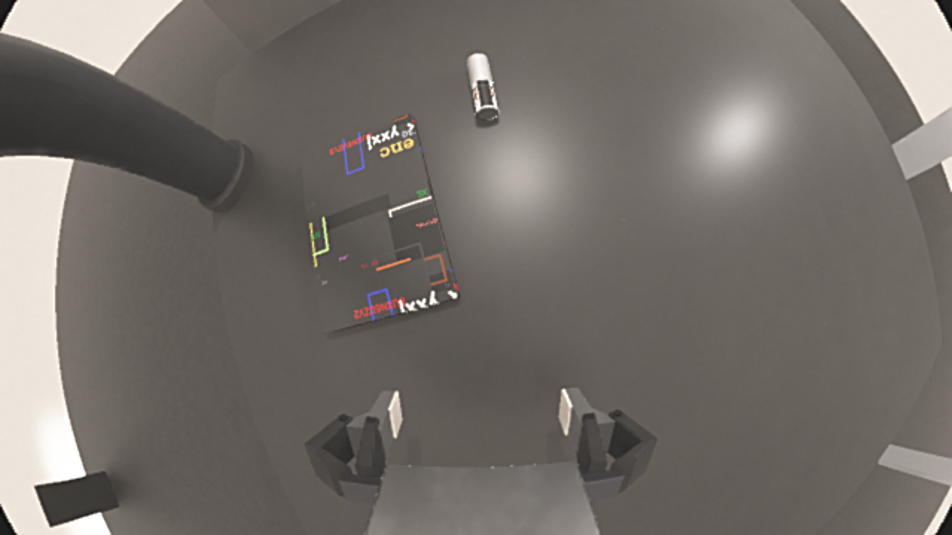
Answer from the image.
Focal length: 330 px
**Question:** Distance from the jaw tips to the book at (375, 228) along the approach axis?
A: 10.7 cm B: 30.9 cm C: 18.2 cm D: 6.3 cm
**Answer:** A

**Question:** How far must the arm move sideways so the gripper is aligned with point (625, 284)?
A: 11.6 cm left B: 11.6 cm right
**Answer:** B

**Question:** Approach-axis distance from fingertips to point (429, 141), please.
A: 28.4 cm B: 14.3 cm
**Answer:** B

**Question:** Tell the distance of the fingers tips to the battery at (482, 88).
A: 85.1 cm B: 46.5 cm C: 25.4 cm
**Answer:** C

**Question:** The book at (375, 228) — left of the gripper or not?
A: No B: Yes
**Answer:** B

**Question:** Does aligning the hand with point (414, 208) involve moving right?
A: No B: Yes
**Answer:** A

**Question:** Measured only along the gripper's pointing direction, how far away from the fingertips is point (625, 284)?
A: 8.0 cm B: 27.3 cm C: 14.7 cm D: 50.5 cm
**Answer:** A

